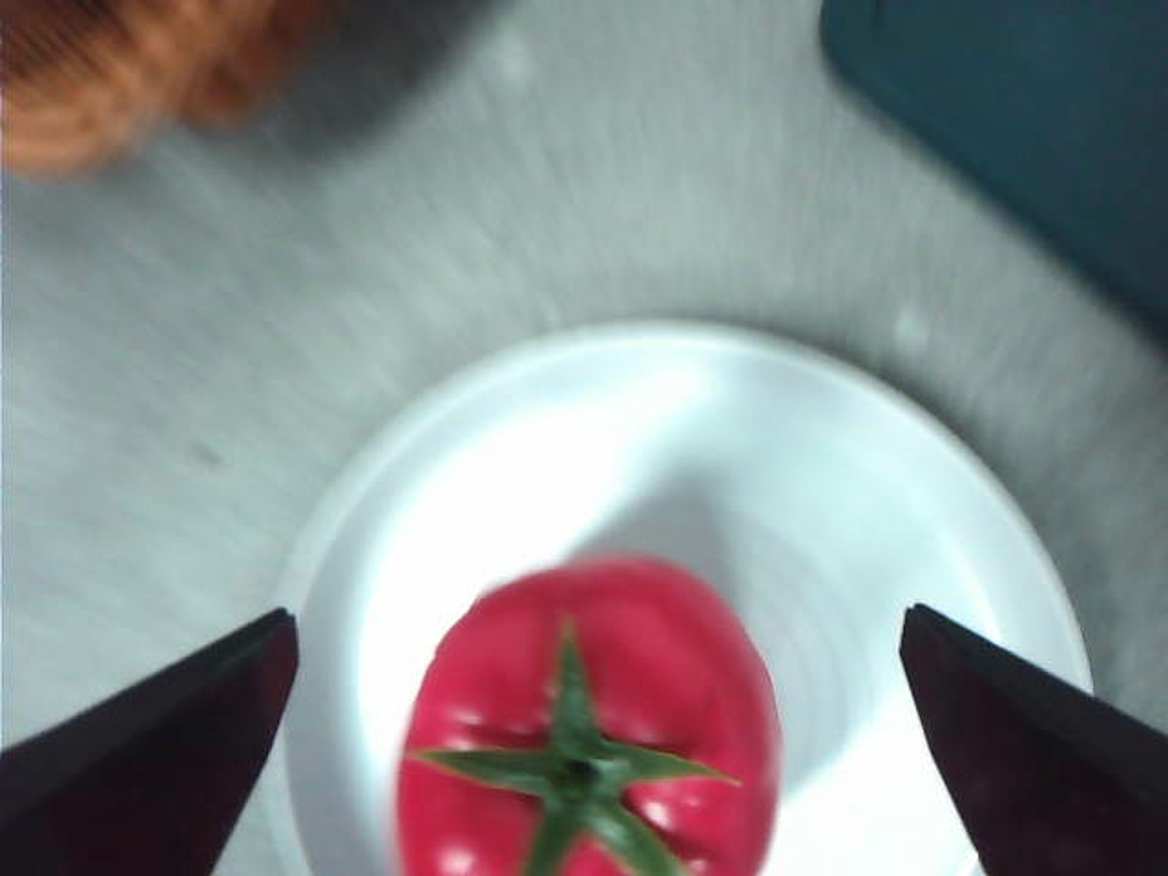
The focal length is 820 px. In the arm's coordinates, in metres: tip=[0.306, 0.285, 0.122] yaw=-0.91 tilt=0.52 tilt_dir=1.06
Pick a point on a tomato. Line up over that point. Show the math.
Tomato: at (590, 721)
Where the gripper would land: (634, 614)
Offset right in the picture ≈ -0.006 m
Offset up in the picture ≈ -0.018 m
Picture right, in the arm's axes = (cos(yaw), sin(yaw)) = (cos(-0.91), sin(-0.91)) = (0.614, -0.790)
Picture up, in the arm's axes = (-sin(yaw), cos(yaw)) = (0.790, 0.614)
Move = offset right × picture right + offset up × picture up = -0.006 × (0.614, -0.790) + (-0.018) × (0.790, 0.614) = (-0.018, -0.006) m
Goal = tip + move = (0.306, 0.285) + (-0.018, -0.006) = (0.288, 0.279) m
Length of the move = √((-0.018)² + (-0.006)²) = 0.019 m
Lined up before moving (within 0.02 m)? 0.019 < 0.02, so yes
